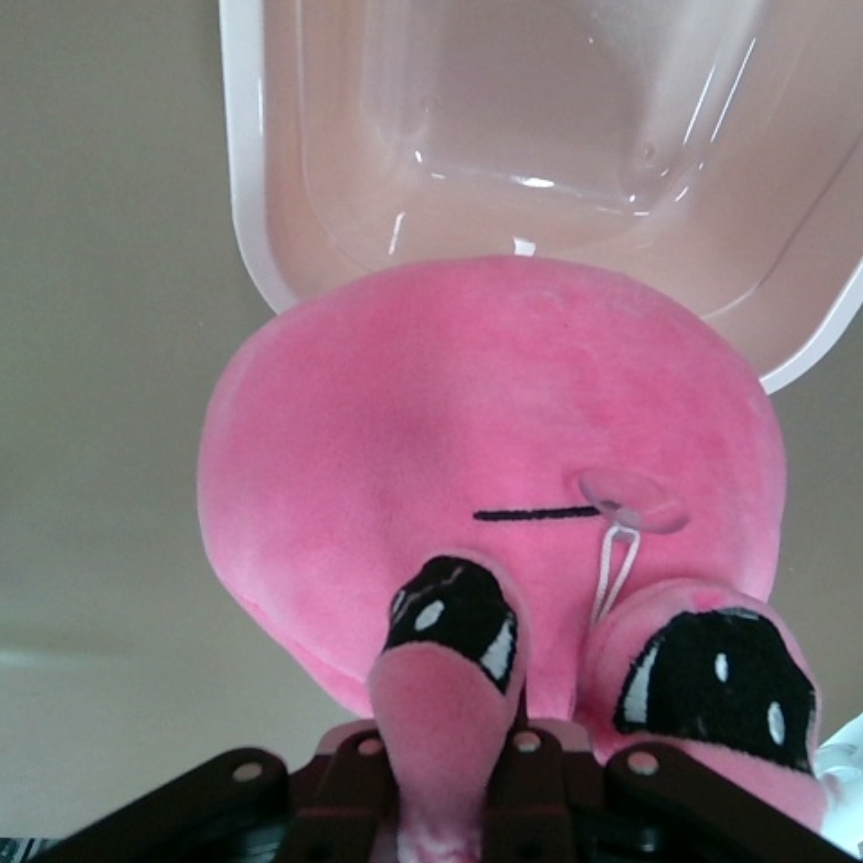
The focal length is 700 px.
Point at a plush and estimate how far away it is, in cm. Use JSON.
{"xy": [493, 475], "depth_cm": 18.1}
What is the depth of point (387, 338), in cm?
18.8
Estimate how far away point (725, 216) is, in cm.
35.1
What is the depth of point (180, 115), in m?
0.35
